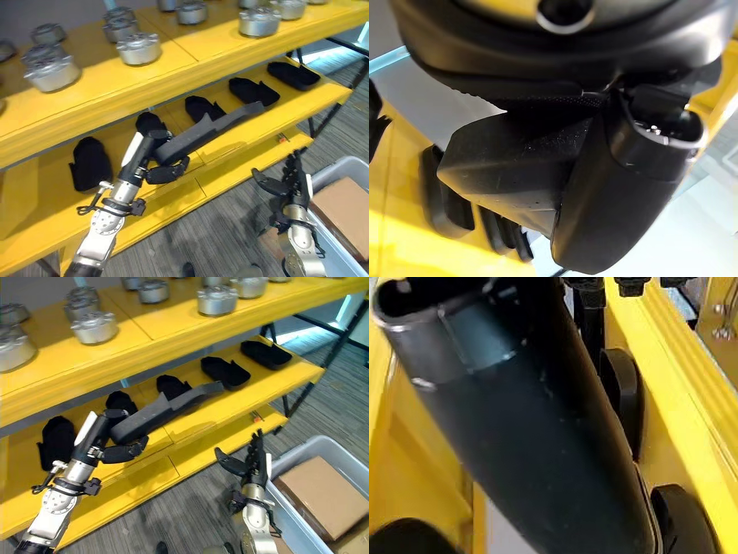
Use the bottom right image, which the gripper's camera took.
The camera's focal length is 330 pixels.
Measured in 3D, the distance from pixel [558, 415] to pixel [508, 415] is 0.8 centimeters.
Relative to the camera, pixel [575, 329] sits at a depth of 7.2 centimeters.
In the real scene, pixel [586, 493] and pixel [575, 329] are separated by 3.5 centimeters, point to point.
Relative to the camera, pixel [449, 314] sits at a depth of 4.8 centimeters.
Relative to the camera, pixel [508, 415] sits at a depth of 5.7 centimeters.
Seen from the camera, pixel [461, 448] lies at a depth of 6.5 centimeters.
